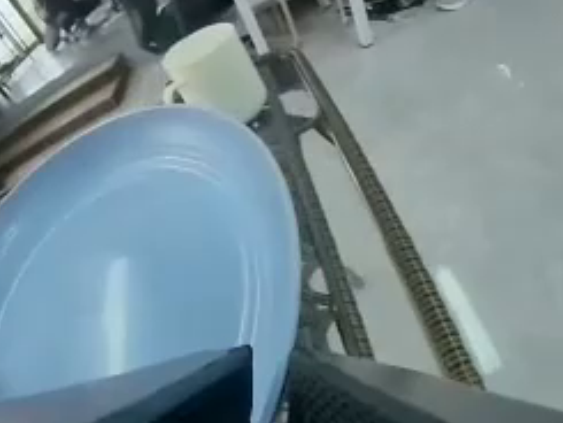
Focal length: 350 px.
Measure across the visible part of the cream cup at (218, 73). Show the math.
True span: about 9.8 cm
Edge pixels: (164, 73), (258, 73)
Span in pixels = 258 - 164 = 94 px
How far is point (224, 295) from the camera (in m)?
0.142
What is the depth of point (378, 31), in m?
1.685
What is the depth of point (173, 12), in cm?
149.2
